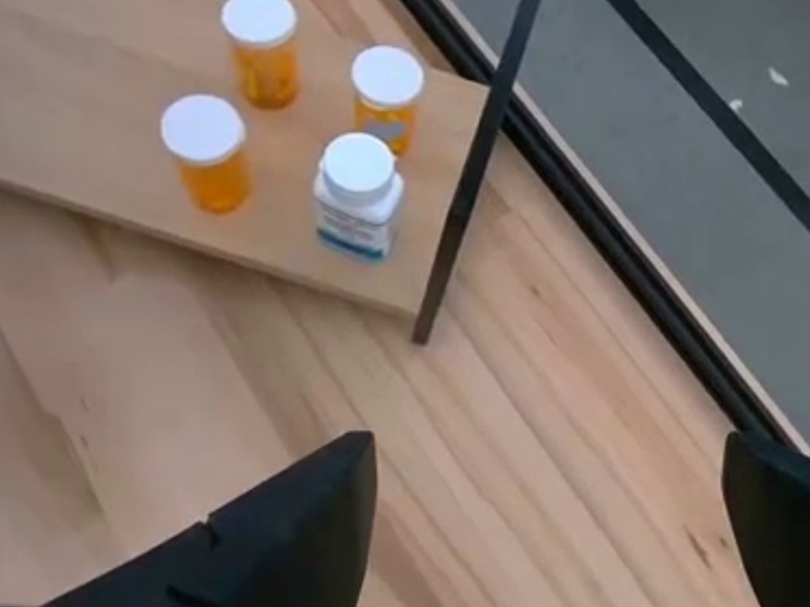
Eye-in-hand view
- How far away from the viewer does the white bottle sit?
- It's 393 millimetres away.
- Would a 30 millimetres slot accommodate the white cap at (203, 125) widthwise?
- nope
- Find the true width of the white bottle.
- Something like 50 millimetres.
